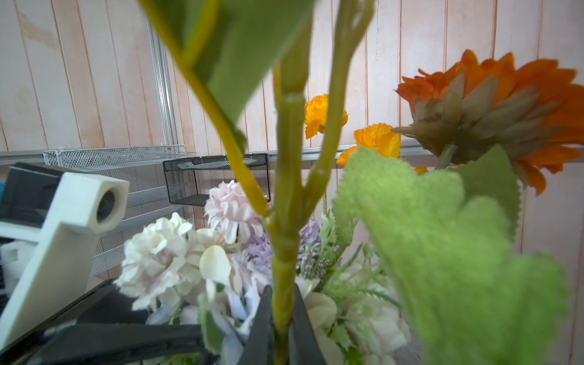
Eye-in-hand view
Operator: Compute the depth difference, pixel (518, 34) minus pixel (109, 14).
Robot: -319 mm
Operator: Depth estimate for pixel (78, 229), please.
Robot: 115 mm
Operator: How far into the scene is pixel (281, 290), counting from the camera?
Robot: 70 mm
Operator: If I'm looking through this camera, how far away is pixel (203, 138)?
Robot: 751 mm
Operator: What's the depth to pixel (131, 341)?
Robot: 94 mm
